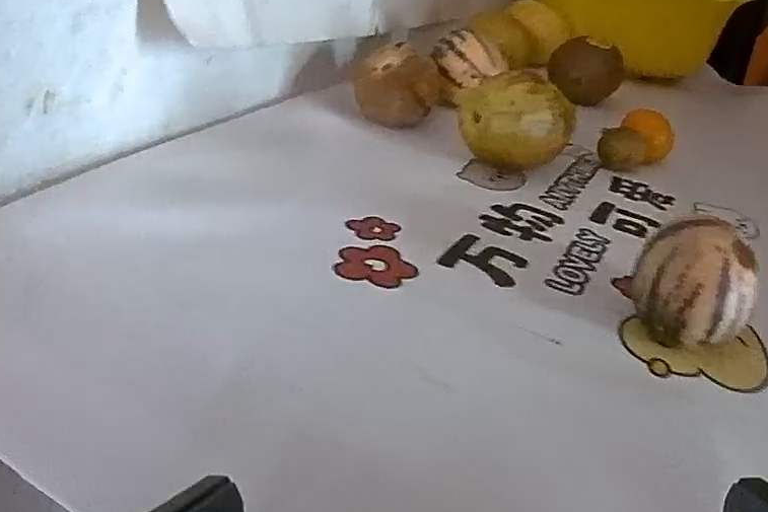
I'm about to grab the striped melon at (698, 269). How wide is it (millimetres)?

47mm

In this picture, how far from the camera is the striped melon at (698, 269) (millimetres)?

256mm

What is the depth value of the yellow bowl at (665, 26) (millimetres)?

605mm

